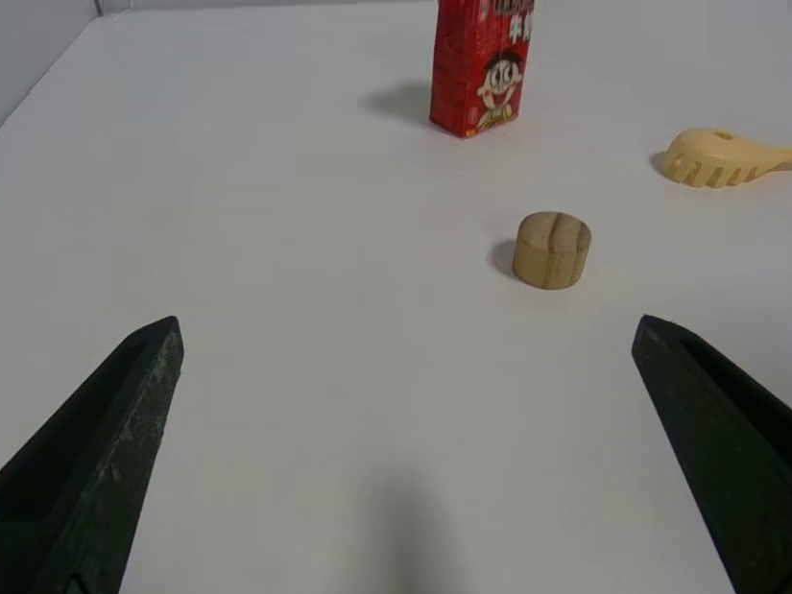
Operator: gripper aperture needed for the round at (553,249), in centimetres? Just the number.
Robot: 3.1
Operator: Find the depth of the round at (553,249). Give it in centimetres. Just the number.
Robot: 26.3
